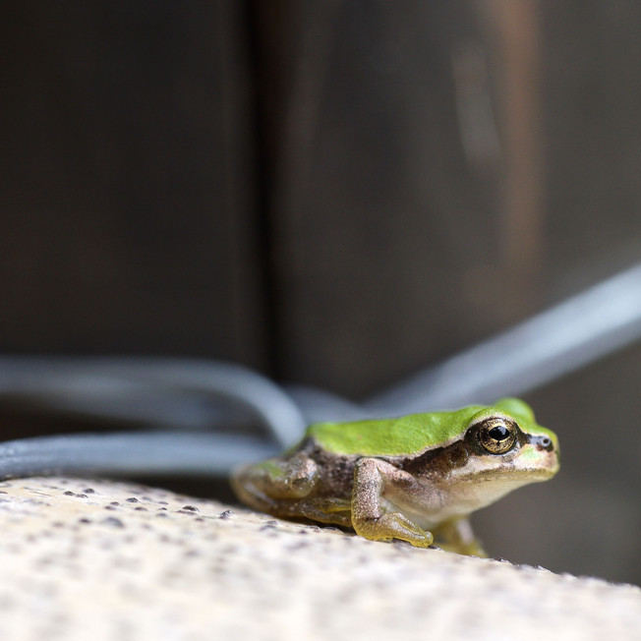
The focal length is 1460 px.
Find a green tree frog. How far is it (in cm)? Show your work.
Pixel: (406, 473)
Edge pixels: (238, 495), (556, 452)
Apparent size = sqrt((556 - 238)**2 + (495 - 452)**2) = 321 px
Physical size ~ 3.0 cm
Distance = focal length * physical size / apparent size = 1460 * 3.0 / 321 = 13.6 cm
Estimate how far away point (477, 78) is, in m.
0.15
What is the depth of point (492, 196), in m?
0.16
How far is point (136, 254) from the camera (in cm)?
16.0
